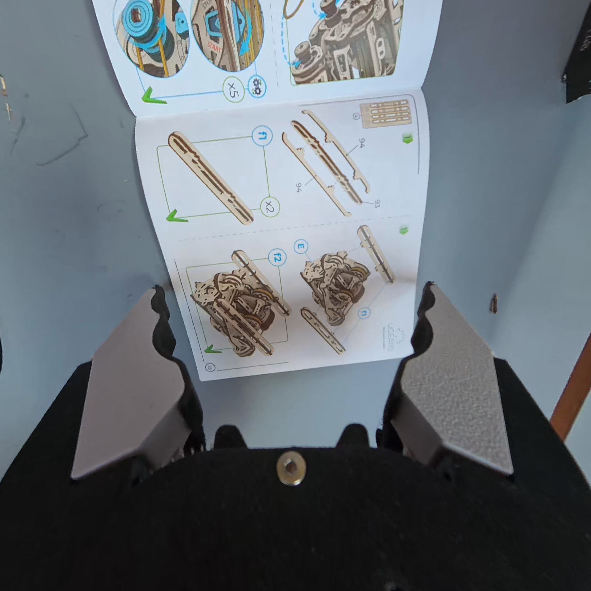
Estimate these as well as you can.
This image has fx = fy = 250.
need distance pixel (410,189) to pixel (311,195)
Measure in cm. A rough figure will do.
Roughly 5 cm.

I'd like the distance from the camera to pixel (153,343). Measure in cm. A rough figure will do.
Roughly 9 cm.

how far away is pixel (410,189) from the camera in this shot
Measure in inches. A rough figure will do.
Roughly 5 in.

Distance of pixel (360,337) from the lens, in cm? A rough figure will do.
Roughly 16 cm.

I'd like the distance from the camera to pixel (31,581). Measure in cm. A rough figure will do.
Roughly 4 cm.

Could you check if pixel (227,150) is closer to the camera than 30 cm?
Yes.

